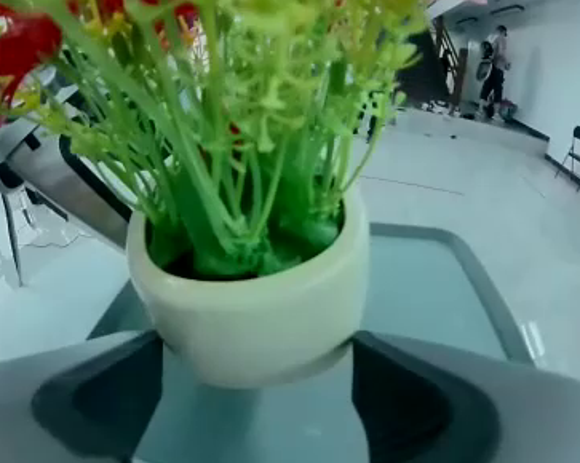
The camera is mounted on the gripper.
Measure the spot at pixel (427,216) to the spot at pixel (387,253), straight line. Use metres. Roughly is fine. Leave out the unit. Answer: 1.6
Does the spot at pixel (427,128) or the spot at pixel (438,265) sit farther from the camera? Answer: spot at pixel (427,128)
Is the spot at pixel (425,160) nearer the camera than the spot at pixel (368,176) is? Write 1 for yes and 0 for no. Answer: 0
